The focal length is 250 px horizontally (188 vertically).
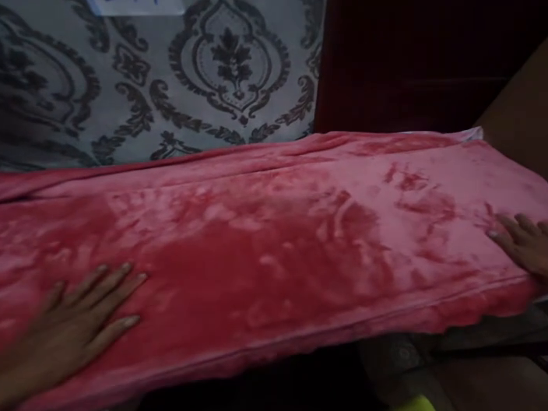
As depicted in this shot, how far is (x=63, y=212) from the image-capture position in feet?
1.489

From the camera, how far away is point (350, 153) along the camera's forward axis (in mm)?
580

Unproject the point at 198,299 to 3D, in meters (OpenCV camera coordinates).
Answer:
(-0.094, 0.154, 0.318)

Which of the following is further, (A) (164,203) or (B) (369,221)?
(A) (164,203)

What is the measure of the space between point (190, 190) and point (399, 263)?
0.392 m

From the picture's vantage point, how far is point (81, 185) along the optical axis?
508 millimetres

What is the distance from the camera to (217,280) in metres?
0.336

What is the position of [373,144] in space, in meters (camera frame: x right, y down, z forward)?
(0.247, -0.196, 0.604)

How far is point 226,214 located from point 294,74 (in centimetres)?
41.1

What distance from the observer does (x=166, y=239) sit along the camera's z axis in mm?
393

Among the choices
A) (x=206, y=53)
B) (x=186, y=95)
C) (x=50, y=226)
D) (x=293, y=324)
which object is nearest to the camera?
(x=293, y=324)

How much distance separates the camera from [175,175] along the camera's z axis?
52.0 centimetres

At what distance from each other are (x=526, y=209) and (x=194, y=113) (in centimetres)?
71.3

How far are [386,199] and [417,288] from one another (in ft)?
0.675

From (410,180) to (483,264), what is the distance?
0.773 ft

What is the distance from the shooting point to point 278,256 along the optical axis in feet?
1.178

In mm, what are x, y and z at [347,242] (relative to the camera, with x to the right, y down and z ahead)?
(115, 76, 378)

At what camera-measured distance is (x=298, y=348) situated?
0.290 metres

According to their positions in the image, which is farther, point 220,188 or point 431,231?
point 220,188

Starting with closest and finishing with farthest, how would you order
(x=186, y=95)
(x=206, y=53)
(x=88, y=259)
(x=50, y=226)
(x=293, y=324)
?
(x=293, y=324), (x=88, y=259), (x=50, y=226), (x=206, y=53), (x=186, y=95)

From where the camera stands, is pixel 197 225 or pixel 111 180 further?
pixel 111 180

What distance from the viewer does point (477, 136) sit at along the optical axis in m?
0.656

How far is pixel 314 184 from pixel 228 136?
29.9 centimetres
